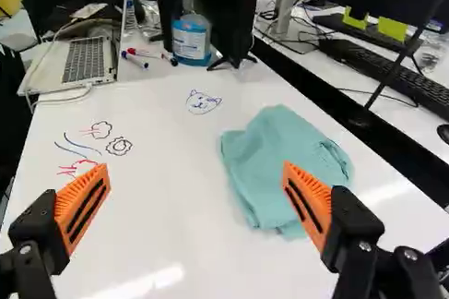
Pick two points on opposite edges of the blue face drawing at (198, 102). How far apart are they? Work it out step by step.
Actual span ≈ 7.3 cm
Opposite edges: (186, 98), (215, 108)
Apparent span = √((215 - 186)² + (108 - 98)²) = 31 px
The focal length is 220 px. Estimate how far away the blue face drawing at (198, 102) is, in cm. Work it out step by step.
Distance from the camera = focal length · actual span / apparent span = 220 · 7.3 / 31 = 51.8 cm
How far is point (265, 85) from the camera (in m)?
0.56
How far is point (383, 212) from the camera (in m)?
0.31
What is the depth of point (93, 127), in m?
0.45
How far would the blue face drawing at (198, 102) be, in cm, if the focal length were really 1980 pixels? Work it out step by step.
Distance from the camera = focal length · actual span / apparent span = 1980 · 7.3 / 31 = 466.3 cm
